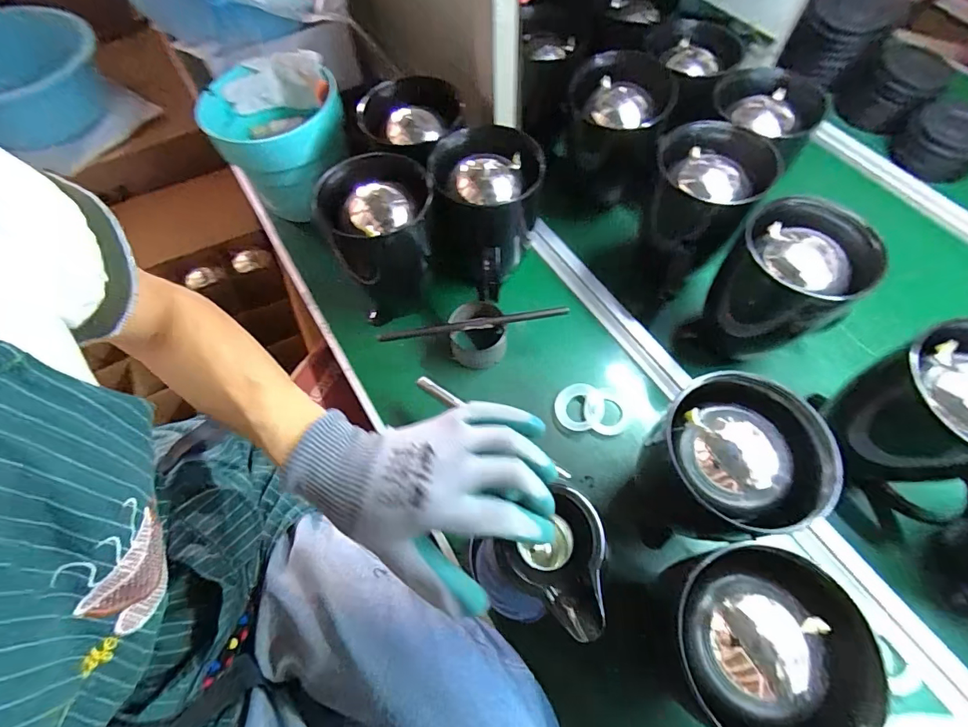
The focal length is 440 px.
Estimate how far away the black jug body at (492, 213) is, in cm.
57.9
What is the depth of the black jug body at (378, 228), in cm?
57.3
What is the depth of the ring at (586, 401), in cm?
55.5
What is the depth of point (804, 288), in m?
0.46
